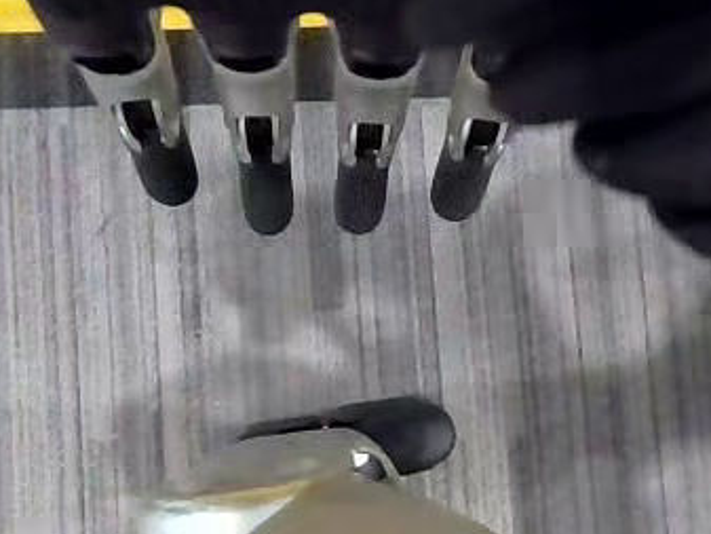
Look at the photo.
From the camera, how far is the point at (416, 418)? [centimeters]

Approximately 52.5 cm.

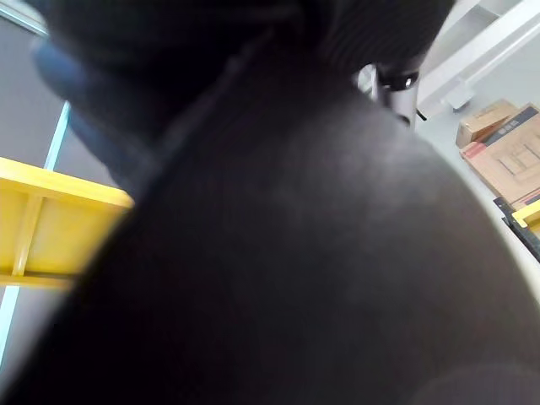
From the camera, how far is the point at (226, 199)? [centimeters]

Approximately 4.9 cm.

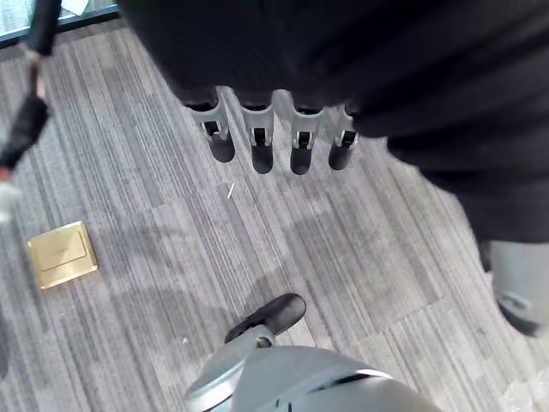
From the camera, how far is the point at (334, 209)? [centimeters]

Approximately 64.3 cm.

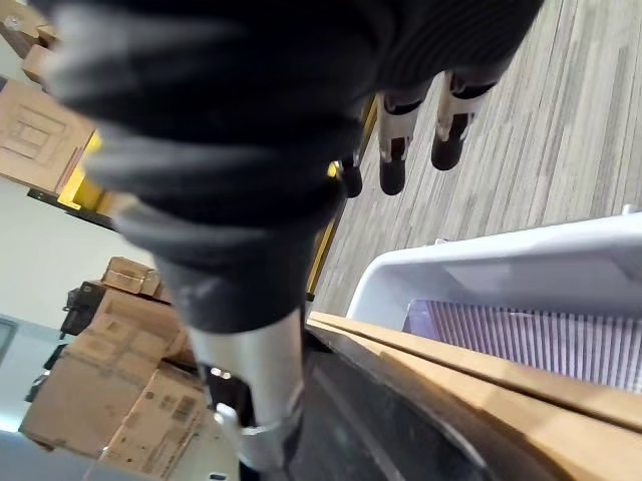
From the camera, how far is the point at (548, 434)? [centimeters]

Approximately 8.9 cm.

